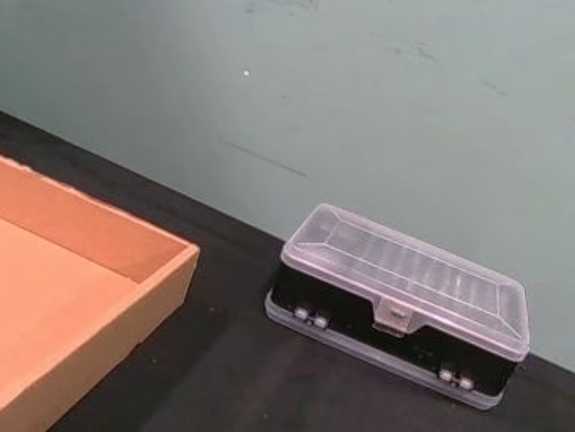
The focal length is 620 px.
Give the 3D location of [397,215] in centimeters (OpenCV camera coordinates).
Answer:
(13.0, 0.0, 72.6)

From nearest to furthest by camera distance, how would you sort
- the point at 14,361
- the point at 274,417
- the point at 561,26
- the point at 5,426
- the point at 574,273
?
the point at 5,426
the point at 14,361
the point at 274,417
the point at 561,26
the point at 574,273

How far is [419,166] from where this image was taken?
2.291 ft

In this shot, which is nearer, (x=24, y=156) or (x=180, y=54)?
(x=24, y=156)

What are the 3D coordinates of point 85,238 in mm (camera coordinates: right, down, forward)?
(-122, 14, 379)

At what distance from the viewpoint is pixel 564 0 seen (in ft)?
1.955

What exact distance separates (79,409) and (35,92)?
2.236 feet

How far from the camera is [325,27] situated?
0.690m

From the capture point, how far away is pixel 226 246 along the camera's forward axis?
17.63 inches

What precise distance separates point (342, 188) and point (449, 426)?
425mm

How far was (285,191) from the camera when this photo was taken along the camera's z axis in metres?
0.769

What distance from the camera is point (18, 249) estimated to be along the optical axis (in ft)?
1.208

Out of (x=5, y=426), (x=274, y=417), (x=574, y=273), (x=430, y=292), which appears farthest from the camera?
(x=574, y=273)

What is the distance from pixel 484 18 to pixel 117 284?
0.463 meters

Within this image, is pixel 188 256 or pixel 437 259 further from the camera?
pixel 437 259

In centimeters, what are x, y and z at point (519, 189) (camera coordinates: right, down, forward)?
(25.1, -2.8, 66.6)

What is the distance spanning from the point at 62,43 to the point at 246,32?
0.263 meters

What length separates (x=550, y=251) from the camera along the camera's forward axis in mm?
674

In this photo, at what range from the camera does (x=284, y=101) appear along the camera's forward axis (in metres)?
0.733

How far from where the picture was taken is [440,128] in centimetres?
67.7

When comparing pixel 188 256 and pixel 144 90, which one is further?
pixel 144 90

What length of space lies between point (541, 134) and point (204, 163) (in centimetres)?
40.2

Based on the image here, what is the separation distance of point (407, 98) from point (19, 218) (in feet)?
1.432
